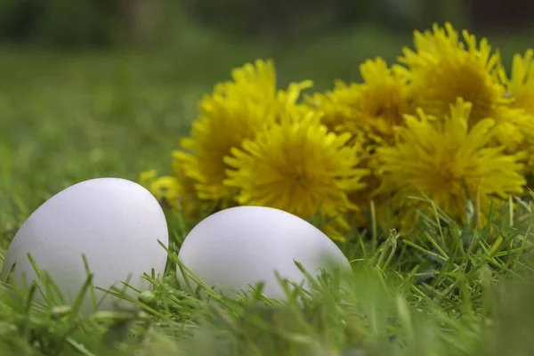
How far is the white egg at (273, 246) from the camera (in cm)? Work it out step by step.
Endpoints: (179, 251), (349, 264)
Real size ≈ 5.4 cm
Apparent size = √((349 − 179)² + (264 − 251)²) = 170 px
Focal length ≈ 2660 px
Depth = focal length × real size ÷ apparent size = 2660 × 5.4 ÷ 170 = 84.5 cm
